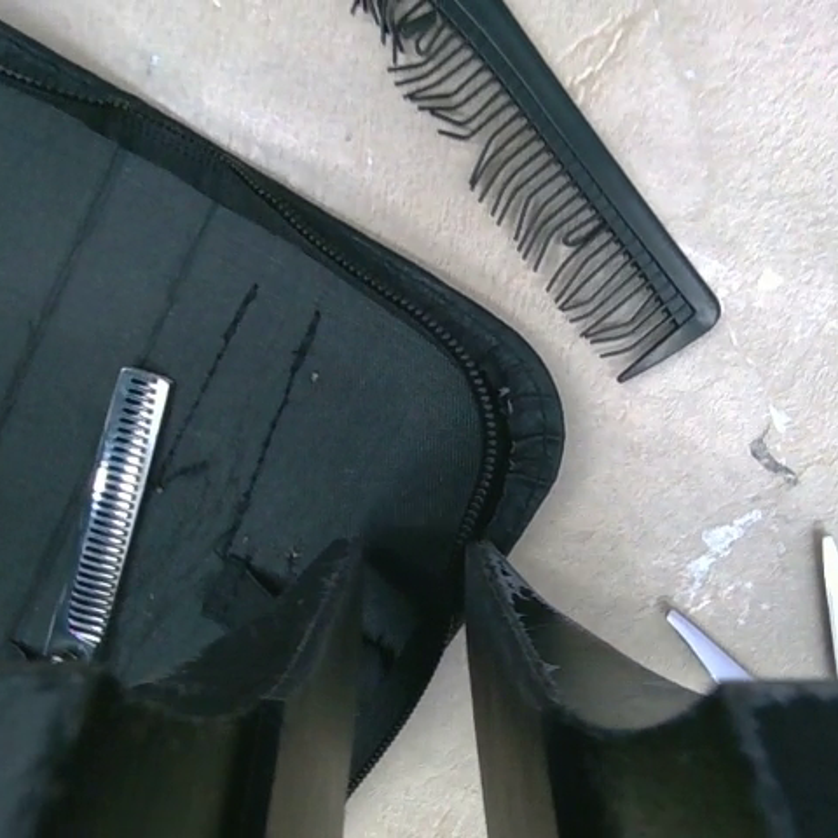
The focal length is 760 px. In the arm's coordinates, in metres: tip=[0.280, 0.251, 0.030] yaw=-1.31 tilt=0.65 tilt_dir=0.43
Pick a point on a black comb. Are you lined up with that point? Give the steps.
Black comb: pixel (554, 191)
Spot straight below the gripper: (420, 543)
Gap right in the image ≈ 0.025 m
Gap up in the image ≈ 0.072 m
Image right, in the arm's axes = (cos(yaw), sin(yaw)) = (cos(-1.31), sin(-1.31)) = (0.258, -0.966)
Image up, in the arm's axes = (-sin(yaw), cos(yaw)) = (0.966, 0.258)
Move = gap right × image right + gap up × image up = 0.025 × (0.258, -0.966) + 0.072 × (0.966, 0.258) = (0.076, -0.006) m
Goal = tip + move = (0.280, 0.251) + (0.076, -0.006) = (0.356, 0.245) m
Distance to move = √(0.076² + (-0.006)²) = 0.076 m
Lined up (within 0.02 m)? 0.076 ≥ 0.02, so no
